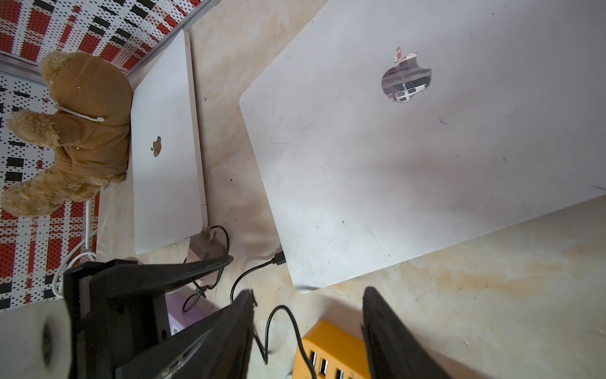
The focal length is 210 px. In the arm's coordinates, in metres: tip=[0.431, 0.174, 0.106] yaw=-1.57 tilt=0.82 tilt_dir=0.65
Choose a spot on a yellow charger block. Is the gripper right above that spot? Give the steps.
Yellow charger block: at (335, 351)
Going straight down, the gripper lands at: (363, 273)
Gap right in the image ≈ -0.019 m
Gap up in the image ≈ -0.052 m
Image right, in the arm's axes = (cos(yaw), sin(yaw)) = (cos(-1.57), sin(-1.57)) = (0.001, -1.000)
Image up, in the arm's axes = (-sin(yaw), cos(yaw)) = (1.000, 0.001)
Move = gap right × image right + gap up × image up = -0.019 × (0.001, -1.000) + (-0.052) × (1.000, 0.001) = (-0.052, 0.019) m
New position = tip + move = (0.431, 0.174) + (-0.052, 0.019) = (0.379, 0.193) m
Length of the move = √((-0.052)² + 0.019²) = 0.055 m
Lined up (within 0.02 m)? 0.055 ≥ 0.02, so no
